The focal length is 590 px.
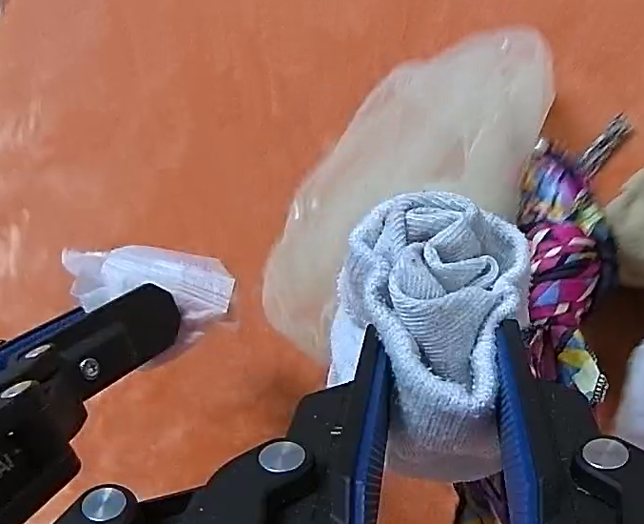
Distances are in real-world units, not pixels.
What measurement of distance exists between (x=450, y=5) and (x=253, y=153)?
17.3 cm

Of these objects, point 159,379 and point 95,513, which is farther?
point 159,379

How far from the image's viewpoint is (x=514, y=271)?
0.12 m

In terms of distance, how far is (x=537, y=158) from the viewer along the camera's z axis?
0.21m

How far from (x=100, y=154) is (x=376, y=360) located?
0.46m

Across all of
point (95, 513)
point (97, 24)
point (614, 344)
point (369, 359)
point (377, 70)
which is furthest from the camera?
point (97, 24)

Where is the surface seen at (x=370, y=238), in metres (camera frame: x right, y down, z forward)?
(0.010, -0.005, 0.125)

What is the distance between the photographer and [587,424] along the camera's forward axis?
85mm

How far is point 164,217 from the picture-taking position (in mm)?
406

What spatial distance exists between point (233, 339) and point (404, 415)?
8.67 inches

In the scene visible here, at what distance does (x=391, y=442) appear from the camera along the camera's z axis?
117 millimetres

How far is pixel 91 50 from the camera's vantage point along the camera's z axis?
25.39 inches

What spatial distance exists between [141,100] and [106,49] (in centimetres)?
16.8

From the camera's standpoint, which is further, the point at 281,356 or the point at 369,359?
the point at 281,356

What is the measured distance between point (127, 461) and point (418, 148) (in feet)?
0.78

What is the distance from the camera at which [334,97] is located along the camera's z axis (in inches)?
15.15

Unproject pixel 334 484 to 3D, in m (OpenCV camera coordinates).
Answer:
(0.001, 0.031, 0.079)

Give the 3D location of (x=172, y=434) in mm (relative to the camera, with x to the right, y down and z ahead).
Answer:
(-84, 94, 309)

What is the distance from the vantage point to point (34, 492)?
85mm

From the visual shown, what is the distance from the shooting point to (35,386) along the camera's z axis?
0.10m

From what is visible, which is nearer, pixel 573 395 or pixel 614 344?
pixel 573 395

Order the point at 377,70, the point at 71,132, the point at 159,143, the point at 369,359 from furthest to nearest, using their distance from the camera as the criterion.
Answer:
the point at 71,132
the point at 159,143
the point at 377,70
the point at 369,359

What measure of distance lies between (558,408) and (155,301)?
106 millimetres
